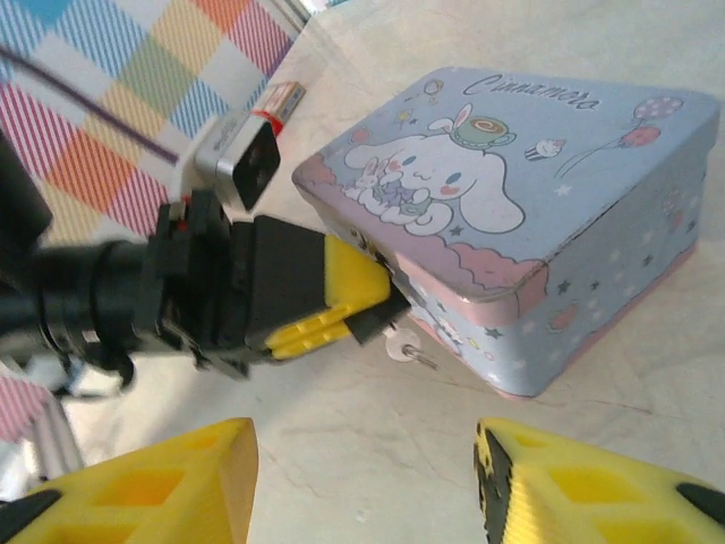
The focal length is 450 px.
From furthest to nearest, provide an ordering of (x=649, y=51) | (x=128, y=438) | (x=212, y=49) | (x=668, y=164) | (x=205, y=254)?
(x=212, y=49) > (x=128, y=438) > (x=649, y=51) > (x=205, y=254) > (x=668, y=164)

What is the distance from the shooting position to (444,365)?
0.880 ft

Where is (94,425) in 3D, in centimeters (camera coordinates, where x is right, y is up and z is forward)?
(-30.9, -17.9, 52.0)

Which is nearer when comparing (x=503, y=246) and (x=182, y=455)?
(x=182, y=455)

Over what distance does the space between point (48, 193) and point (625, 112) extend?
0.690 m

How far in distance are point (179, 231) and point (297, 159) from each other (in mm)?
353

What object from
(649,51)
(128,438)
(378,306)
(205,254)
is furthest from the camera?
(128,438)

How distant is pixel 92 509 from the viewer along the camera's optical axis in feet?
0.197

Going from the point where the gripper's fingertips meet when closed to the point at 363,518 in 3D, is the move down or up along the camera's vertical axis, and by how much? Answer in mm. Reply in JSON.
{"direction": "down", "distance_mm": 105}

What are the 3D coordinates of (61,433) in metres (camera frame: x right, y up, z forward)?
(-0.380, -0.206, 0.567)

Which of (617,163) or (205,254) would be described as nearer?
(617,163)

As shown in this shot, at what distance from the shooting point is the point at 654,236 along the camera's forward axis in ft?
0.588

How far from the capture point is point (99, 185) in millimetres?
647

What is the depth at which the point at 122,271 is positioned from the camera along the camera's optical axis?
0.198 meters

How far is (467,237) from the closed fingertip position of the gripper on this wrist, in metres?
0.100

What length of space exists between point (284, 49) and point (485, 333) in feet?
2.576

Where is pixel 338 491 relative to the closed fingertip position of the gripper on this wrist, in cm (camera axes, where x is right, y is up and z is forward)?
(-1.3, -9.9, 18.0)

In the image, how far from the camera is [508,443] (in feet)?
0.251

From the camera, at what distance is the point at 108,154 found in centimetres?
64.8

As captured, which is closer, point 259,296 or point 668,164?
point 668,164

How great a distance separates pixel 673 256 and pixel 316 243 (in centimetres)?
16.3

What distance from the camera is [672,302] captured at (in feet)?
0.684

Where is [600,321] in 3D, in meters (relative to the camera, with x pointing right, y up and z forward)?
(0.107, -0.021, 0.195)

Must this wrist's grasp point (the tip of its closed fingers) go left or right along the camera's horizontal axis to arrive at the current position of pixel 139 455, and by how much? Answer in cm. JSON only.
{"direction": "left", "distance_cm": 3.8}

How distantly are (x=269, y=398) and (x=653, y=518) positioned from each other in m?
0.321

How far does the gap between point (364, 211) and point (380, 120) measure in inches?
3.31

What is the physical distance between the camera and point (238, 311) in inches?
7.66
